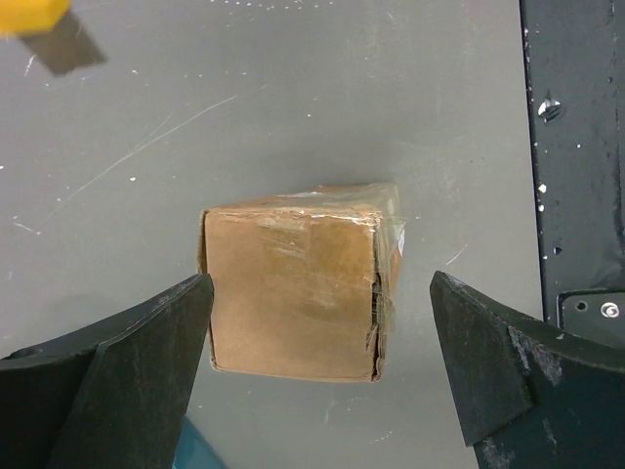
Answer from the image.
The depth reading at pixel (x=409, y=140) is 13.9 inches.
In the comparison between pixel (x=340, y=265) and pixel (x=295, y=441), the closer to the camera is pixel (x=340, y=265).
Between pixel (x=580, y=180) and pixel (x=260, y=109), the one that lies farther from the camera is pixel (x=260, y=109).
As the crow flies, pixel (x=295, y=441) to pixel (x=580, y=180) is 15.3 inches.
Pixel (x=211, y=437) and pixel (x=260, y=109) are 14.9 inches apart.
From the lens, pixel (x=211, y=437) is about 17.8 inches away.
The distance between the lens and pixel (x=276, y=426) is 16.9 inches.
